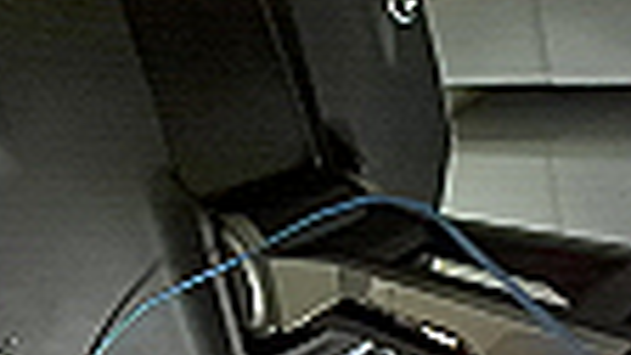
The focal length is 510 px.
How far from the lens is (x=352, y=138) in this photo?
0.642m

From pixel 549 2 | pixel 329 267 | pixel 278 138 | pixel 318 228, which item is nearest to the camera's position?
pixel 329 267

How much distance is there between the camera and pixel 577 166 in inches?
34.21

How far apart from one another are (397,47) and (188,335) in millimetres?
447

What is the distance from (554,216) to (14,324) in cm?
87.7

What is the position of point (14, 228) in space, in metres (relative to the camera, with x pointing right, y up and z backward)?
(-0.256, -0.044, -0.445)

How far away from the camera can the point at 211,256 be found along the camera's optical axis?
47.8 cm

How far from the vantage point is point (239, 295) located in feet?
1.603

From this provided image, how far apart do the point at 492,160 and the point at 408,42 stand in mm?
397

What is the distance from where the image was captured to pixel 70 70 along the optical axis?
47.2cm

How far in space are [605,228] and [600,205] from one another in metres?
0.046

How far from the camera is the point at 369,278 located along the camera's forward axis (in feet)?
1.208

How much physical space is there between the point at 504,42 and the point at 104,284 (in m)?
0.740

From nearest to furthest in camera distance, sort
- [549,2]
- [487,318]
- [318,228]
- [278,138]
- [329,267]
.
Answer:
[487,318] → [329,267] → [318,228] → [278,138] → [549,2]

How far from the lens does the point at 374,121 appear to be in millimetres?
664

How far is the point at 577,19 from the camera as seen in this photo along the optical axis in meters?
0.760

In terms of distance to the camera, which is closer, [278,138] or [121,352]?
[121,352]

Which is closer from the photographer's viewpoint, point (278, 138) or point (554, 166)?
point (278, 138)

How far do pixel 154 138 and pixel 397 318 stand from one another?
28.6 centimetres

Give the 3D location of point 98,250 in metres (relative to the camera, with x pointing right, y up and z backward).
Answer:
(-0.197, -0.067, -0.472)

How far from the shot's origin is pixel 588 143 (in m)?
0.857

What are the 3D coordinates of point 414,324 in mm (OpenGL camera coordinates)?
(71, -105, -359)

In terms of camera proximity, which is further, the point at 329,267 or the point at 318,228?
the point at 318,228
